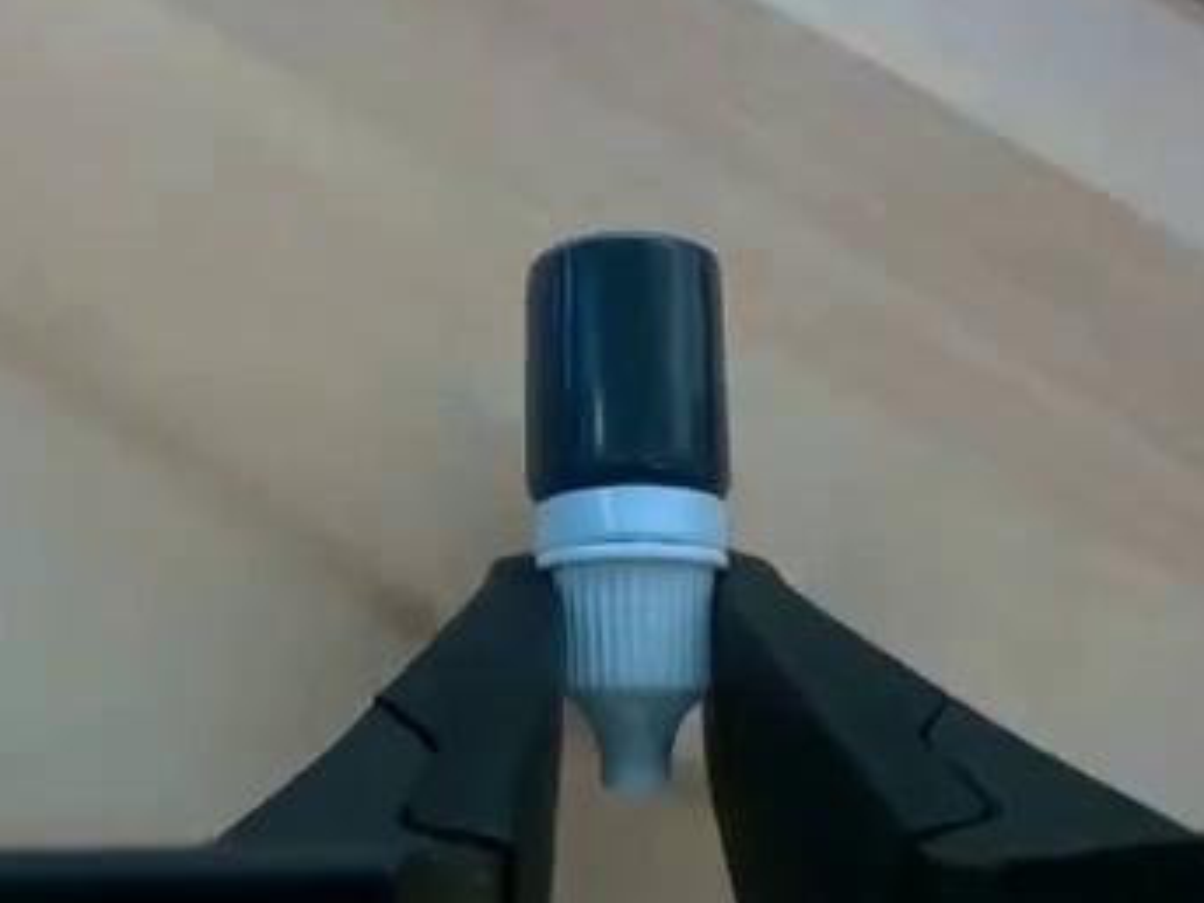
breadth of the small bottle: 0.6 inches
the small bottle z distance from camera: 4.0 inches
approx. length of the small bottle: 1.9 inches
